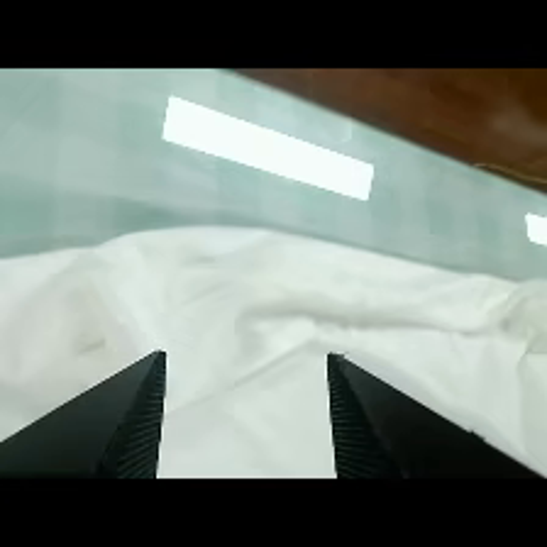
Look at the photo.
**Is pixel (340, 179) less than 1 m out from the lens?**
Yep

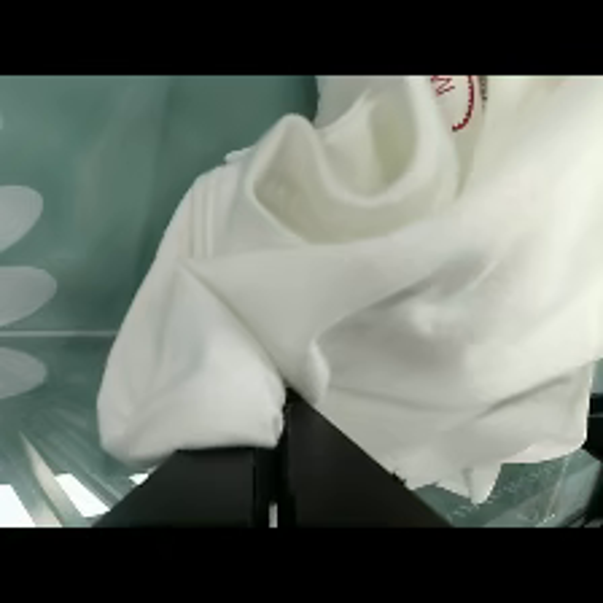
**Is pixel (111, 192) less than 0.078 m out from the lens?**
Nope

